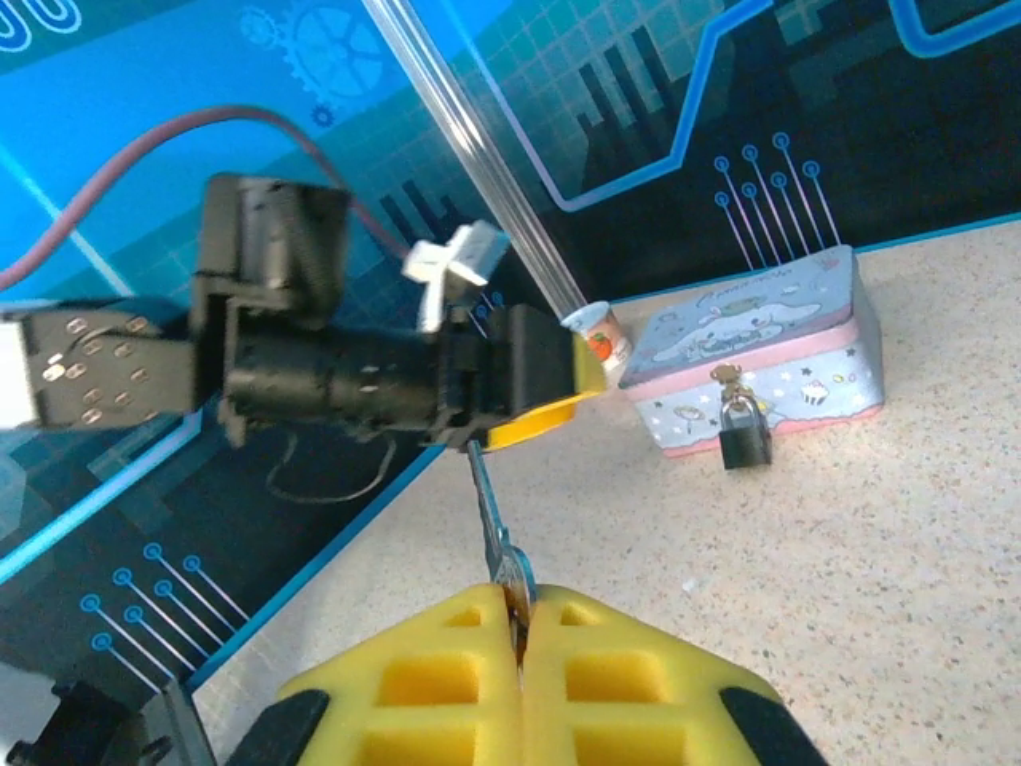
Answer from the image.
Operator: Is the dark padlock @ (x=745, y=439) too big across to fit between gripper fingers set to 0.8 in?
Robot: Yes.
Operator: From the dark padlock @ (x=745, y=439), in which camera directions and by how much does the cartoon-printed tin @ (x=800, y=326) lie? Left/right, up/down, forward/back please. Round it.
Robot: 1 in to the right, 3 in up and 1 in back.
